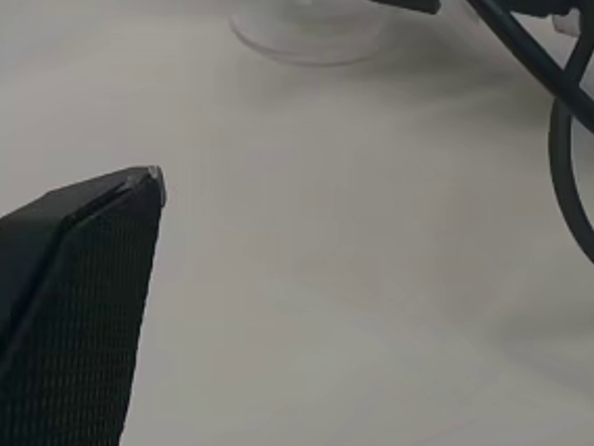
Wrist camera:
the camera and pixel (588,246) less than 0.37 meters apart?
Yes.
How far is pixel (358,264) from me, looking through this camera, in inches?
10.1 inches.
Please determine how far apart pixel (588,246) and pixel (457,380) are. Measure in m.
0.056 meters.
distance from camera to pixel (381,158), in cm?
29.1 centimeters.
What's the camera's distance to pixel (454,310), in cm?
24.9 centimeters.
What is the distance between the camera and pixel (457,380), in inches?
9.2 inches.
